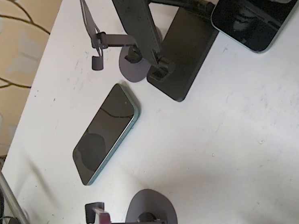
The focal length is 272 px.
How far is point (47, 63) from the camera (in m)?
0.576
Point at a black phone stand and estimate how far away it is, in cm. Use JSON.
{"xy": [179, 58], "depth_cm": 33.8}
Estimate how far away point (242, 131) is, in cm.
27.8
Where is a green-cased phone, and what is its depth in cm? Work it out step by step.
Position in the image: (106, 134)
Endpoints: (79, 175), (131, 93)
Apparent size = √((131 - 79)² + (175 - 93)²) = 97 px
Physical size ≈ 15.0 cm
Depth = focal length · physical size / apparent size = 272 · 15.0 / 97 = 42.1 cm
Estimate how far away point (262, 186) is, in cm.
25.6
